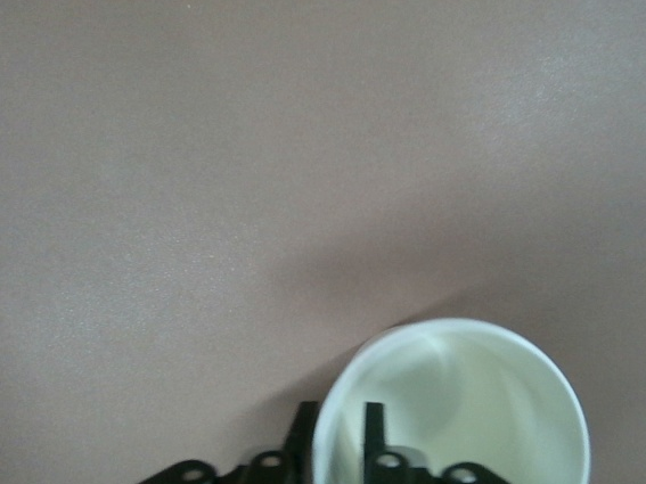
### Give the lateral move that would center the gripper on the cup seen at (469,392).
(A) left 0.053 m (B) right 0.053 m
B

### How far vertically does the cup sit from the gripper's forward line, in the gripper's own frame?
up 0.011 m

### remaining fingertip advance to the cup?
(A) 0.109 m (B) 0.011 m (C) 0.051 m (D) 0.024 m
D

